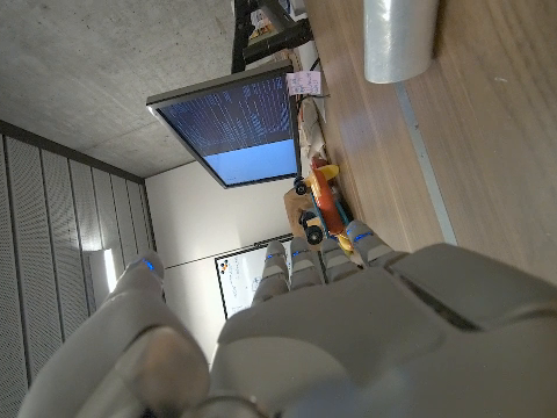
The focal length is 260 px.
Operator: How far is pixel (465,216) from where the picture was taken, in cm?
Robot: 23 cm.
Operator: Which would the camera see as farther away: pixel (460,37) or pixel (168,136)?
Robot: Pixel (168,136).
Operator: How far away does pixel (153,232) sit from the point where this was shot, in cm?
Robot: 234 cm.
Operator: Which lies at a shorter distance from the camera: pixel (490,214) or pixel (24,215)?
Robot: Pixel (490,214).
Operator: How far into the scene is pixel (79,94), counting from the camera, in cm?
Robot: 128 cm.
